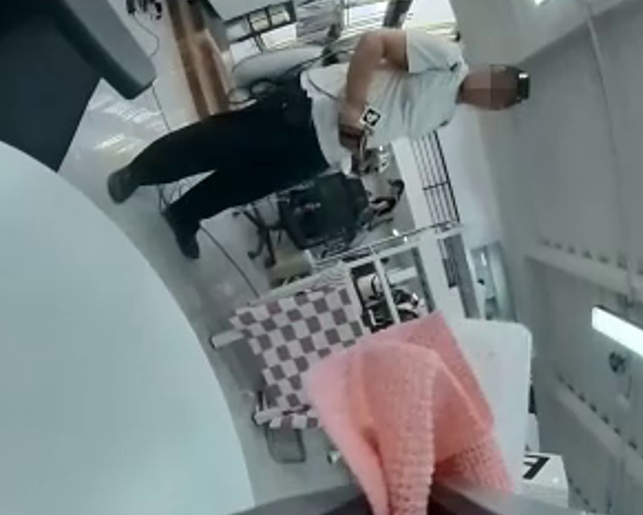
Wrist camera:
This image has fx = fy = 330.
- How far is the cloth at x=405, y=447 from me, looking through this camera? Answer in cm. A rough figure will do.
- 8 cm
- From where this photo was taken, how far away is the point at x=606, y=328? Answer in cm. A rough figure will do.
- 197 cm
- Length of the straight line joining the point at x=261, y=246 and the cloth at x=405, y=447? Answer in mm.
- 3165 mm
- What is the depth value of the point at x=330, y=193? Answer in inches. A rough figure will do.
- 128 in
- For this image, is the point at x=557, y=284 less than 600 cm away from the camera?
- yes
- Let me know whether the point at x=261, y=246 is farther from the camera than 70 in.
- yes
